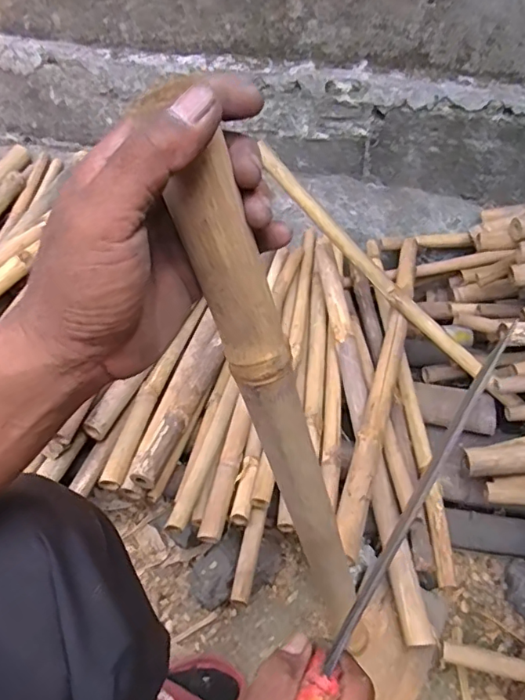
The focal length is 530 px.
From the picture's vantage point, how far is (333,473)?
724 millimetres

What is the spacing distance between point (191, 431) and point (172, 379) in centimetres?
9.5

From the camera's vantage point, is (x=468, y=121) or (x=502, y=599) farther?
(x=468, y=121)

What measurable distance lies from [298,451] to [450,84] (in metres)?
0.855

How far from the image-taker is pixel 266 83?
1.008 metres

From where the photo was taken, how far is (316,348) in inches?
34.47

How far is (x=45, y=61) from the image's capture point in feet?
3.564

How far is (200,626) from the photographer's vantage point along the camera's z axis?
27.46 inches

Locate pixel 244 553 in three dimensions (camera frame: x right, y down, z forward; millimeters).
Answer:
(-22, 257, 663)

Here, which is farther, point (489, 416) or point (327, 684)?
point (489, 416)

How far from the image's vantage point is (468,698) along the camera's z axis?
2.092 feet

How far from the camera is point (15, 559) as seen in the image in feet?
1.065

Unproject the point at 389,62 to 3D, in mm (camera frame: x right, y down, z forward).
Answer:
(234, -529, 968)

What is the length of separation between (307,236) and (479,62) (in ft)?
1.411

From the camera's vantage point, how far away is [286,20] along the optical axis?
3.189ft

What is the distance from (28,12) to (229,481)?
102.3 centimetres

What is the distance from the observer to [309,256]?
104.4cm

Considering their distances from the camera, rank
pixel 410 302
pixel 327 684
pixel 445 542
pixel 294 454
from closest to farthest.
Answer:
pixel 327 684, pixel 294 454, pixel 445 542, pixel 410 302

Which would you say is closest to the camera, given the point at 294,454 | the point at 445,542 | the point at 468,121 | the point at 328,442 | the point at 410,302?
the point at 294,454

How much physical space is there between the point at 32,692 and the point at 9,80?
1199 mm

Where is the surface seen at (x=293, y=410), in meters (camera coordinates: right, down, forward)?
(0.020, 0.038, 0.333)

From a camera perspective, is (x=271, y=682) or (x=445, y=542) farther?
(x=445, y=542)

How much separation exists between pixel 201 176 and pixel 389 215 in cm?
90.4
